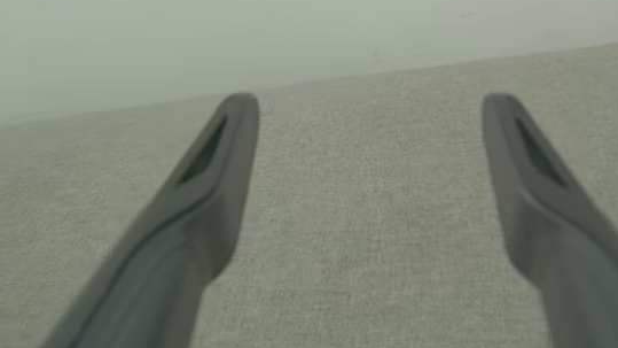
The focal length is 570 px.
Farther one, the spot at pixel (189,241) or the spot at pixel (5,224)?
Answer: the spot at pixel (5,224)
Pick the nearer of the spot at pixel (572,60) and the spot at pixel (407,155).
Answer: the spot at pixel (407,155)
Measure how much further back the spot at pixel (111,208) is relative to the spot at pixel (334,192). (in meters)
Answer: 0.051 metres
